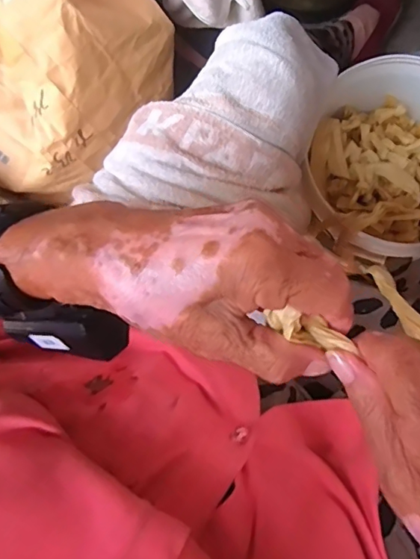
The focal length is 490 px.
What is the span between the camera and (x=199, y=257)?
0.673 feet

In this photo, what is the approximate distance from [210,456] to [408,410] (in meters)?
0.14

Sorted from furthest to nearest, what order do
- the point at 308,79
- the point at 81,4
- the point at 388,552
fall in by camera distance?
the point at 81,4, the point at 308,79, the point at 388,552

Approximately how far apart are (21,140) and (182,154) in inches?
14.97

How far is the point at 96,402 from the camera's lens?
0.32m

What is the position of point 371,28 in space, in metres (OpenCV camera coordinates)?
(0.278, -0.437, 0.746)

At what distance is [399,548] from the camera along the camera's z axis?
340mm

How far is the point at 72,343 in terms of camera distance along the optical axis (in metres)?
0.29

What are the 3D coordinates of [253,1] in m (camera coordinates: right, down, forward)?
(0.060, -0.397, 0.623)

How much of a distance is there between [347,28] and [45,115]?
1.568 ft

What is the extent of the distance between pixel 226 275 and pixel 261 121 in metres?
0.29

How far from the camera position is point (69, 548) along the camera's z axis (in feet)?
0.81

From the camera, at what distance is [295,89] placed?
0.45 meters

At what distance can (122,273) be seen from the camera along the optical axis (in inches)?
8.64

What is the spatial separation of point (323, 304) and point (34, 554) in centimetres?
15.6

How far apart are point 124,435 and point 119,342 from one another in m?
0.05

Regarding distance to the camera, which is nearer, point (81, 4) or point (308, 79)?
point (308, 79)

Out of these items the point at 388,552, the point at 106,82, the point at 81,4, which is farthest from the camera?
the point at 106,82

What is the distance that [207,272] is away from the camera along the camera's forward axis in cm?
20.3

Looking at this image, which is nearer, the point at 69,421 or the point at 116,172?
the point at 69,421

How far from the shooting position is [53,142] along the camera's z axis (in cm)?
61.0

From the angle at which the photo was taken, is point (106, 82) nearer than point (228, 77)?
No

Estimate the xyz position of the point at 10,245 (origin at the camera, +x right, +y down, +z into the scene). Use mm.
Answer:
(-89, -20, 242)
